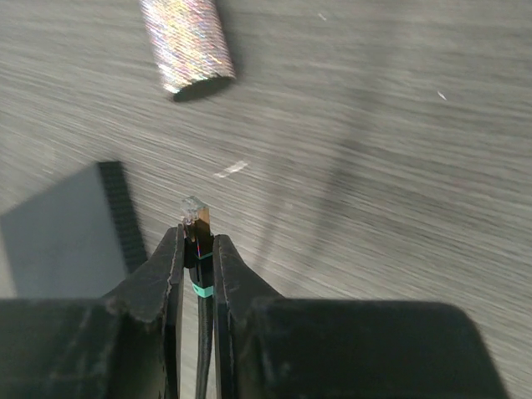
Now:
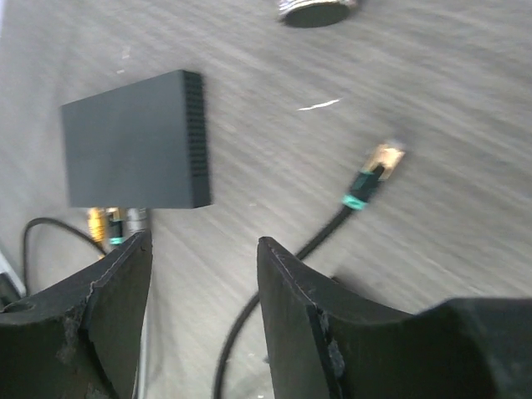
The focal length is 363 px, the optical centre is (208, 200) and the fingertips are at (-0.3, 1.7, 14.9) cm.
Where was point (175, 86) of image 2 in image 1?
[94, 180]
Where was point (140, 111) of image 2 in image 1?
[67, 209]
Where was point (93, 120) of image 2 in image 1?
[27, 224]
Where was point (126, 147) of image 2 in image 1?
[62, 246]
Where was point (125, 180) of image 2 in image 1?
[65, 281]
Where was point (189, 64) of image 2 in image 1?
[108, 152]
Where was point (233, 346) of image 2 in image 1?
out of view
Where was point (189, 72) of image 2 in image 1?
[106, 162]
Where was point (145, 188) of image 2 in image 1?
[84, 285]
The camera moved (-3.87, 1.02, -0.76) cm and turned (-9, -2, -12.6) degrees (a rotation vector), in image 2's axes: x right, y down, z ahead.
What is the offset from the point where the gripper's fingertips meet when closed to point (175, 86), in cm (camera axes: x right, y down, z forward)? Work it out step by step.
In image 1: (94, 180)
Lens distortion: small
Corrected for the turn = (94, 180) rotated by (9, 2, 12.6) degrees = (118, 99)
Disparity in x = 118 - 175 = -57 px
Pixels from centre = 118 - 208 = -90 px
Depth = (focal length · move right - pixels from centre · move ahead) / disparity = (363 · (-3.87) - (-90) · (-0.76)) / (-57) = (-1404.81 - 68.4) / (-57) = -1473.21 / (-57) = 25.8 cm
Right of the camera = (x - centre x) · depth / focal length = (175 - 208) · 25.8 / 363 = -2.3 cm
Down from the camera = (y - centre y) · depth / focal length = (86 - 200) · 25.8 / 363 = -8.1 cm
Offset = (right, down, depth) - fingertips = (-2.3, -8.1, 25.8) - (-0.3, 1.7, 14.9) = (-2.0, -9.8, 10.9) cm
Between the fingers? no
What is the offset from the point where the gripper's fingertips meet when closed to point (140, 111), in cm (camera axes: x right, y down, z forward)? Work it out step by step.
In image 1: (67, 209)
Lens distortion: small
Corrected for the turn = (67, 209) rotated by (9, 2, 12.6) degrees = (87, 123)
Disparity in x = 87 - 140 = -53 px
Pixels from centre = 87 - 208 = -121 px
Depth = (focal length · move right - pixels from centre · move ahead) / disparity = (363 · (-3.87) - (-121) · (-0.76)) / (-53) = (-1404.81 - 91.96) / (-53) = -1496.77 / (-53) = 28.2 cm
Right of the camera = (x - centre x) · depth / focal length = (140 - 208) · 28.2 / 363 = -5.3 cm
Down from the camera = (y - centre y) · depth / focal length = (111 - 200) · 28.2 / 363 = -6.9 cm
Offset = (right, down, depth) - fingertips = (-5.3, -6.9, 28.2) - (-0.3, 1.7, 14.9) = (-5.0, -8.6, 13.3) cm
Between the fingers? no
